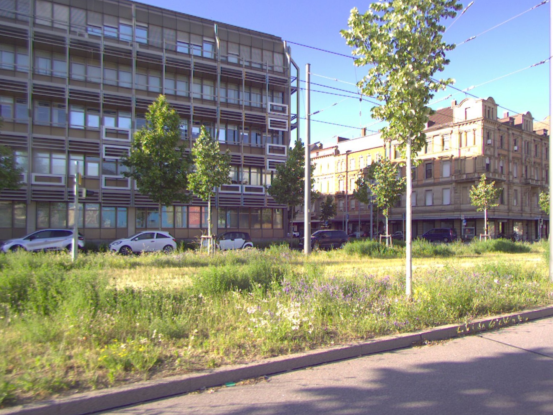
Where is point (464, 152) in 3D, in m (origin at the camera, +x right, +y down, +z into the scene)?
(26.72, -7.48, 52.84)

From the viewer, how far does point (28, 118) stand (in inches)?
1200

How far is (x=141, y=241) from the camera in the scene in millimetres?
23416

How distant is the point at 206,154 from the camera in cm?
1657

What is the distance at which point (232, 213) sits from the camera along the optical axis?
4378 cm

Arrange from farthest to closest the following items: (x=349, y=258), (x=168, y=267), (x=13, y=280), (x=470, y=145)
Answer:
(x=470, y=145), (x=349, y=258), (x=168, y=267), (x=13, y=280)

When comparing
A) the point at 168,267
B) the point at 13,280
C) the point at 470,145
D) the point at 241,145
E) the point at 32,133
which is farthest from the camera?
the point at 470,145

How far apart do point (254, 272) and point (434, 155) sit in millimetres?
55012

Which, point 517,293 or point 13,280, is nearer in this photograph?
point 13,280

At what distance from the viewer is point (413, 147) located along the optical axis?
6922 mm

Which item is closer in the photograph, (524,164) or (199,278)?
(199,278)

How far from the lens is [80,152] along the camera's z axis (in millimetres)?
33029

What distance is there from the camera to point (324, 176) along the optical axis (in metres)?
75.7

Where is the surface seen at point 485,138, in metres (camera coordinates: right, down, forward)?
(29.22, -9.28, 52.17)

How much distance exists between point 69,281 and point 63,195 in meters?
28.9

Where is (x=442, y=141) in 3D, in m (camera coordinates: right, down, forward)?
(25.67, -9.71, 57.62)

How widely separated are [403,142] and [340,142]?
68.1 m

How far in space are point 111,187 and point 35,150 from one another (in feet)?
21.3

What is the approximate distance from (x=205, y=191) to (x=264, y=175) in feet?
70.4

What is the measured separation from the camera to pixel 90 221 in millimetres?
33060

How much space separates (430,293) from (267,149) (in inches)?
1326

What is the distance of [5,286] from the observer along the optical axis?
5.99 m
